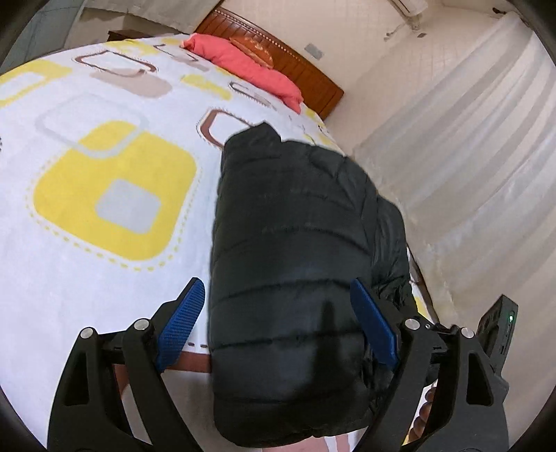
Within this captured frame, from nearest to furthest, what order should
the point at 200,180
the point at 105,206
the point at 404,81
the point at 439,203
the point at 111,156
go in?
the point at 105,206 → the point at 111,156 → the point at 200,180 → the point at 439,203 → the point at 404,81

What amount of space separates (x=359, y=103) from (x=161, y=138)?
5.294 ft

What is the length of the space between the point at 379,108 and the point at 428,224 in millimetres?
933

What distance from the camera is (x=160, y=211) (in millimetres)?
206

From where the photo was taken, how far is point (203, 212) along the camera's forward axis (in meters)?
0.25

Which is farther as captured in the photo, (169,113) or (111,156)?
(169,113)

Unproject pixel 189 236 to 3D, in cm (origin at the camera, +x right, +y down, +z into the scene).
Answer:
(-9.4, 1.2, 21.6)

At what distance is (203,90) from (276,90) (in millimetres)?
735

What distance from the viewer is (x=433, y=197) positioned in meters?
0.72

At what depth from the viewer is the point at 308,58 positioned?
1.39 m

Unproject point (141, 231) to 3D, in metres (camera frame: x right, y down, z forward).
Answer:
(-0.132, 0.006, 0.178)

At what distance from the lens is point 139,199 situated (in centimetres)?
19.5

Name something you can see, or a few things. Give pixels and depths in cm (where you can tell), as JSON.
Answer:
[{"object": "black quilted puffer jacket", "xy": [295, 250]}, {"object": "red pillow", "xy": [250, 69], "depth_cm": 101.9}]

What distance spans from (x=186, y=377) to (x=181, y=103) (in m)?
0.49

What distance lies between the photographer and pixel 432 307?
57.1cm

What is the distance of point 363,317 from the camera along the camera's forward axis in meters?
0.09

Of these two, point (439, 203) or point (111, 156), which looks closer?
point (111, 156)

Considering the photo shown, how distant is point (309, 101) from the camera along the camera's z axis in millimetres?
1611
